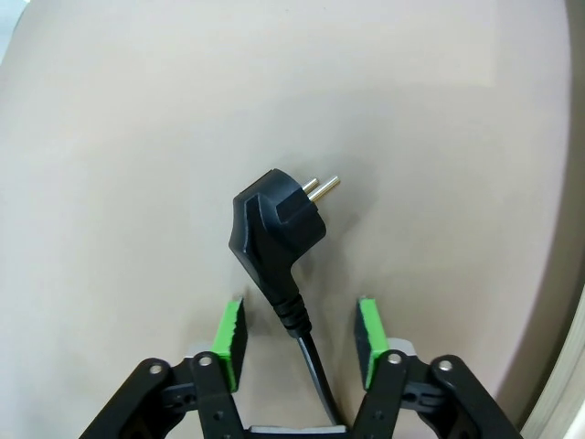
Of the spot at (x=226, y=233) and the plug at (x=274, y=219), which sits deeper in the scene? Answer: The spot at (x=226, y=233)
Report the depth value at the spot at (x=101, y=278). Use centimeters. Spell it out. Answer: Seventeen centimetres
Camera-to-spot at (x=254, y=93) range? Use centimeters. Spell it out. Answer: Sixteen centimetres
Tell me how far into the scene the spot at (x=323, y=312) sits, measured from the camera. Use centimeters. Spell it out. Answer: Sixteen centimetres
